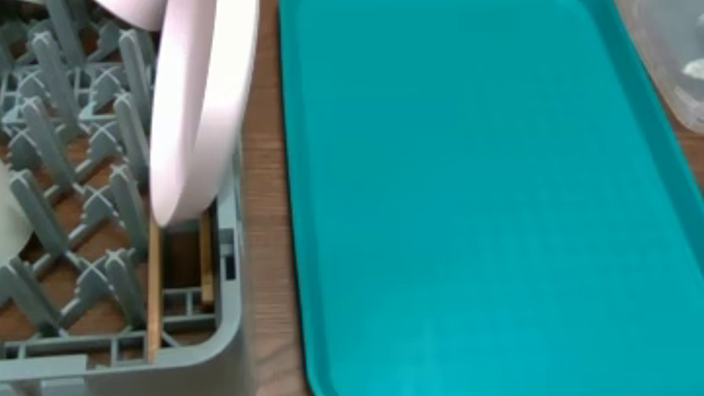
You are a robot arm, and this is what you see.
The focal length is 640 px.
depth of the chopsticks seen at <155, 291>: 0.329 metres.
measured depth of point <2, 295>: 0.381 metres.
direct distance the chopsticks seen at <155, 291>–point <188, 320>: 0.057 metres.
distance from camera to point <213, 0>: 0.366 metres.
